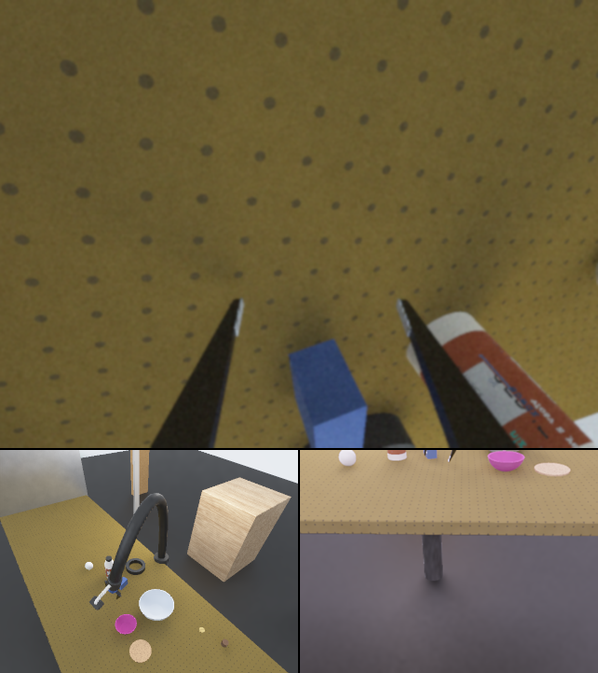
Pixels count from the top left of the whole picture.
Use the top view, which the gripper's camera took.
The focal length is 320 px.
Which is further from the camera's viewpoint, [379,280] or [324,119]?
[379,280]

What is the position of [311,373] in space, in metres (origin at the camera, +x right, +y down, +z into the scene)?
(0.006, 0.078, 0.166)

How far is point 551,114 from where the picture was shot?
14.1 centimetres

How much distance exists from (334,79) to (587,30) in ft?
0.340

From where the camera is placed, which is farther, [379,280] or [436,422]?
[436,422]

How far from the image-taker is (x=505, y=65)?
120mm

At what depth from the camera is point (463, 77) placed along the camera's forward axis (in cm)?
11.7

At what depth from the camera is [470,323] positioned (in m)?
0.204

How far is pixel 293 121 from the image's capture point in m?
0.105

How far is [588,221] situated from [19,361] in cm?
30.2

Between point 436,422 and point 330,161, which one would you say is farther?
point 436,422

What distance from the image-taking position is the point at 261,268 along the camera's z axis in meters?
0.135

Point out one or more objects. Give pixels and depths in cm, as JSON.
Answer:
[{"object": "bottle", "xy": [503, 386], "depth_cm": 17.1}, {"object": "block", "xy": [328, 397], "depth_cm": 15.6}]

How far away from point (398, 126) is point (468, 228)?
0.261 feet

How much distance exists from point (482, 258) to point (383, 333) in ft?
0.239

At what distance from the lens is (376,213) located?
0.457 ft

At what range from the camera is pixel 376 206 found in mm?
137

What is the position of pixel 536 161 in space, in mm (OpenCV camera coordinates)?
(113, -30, 155)
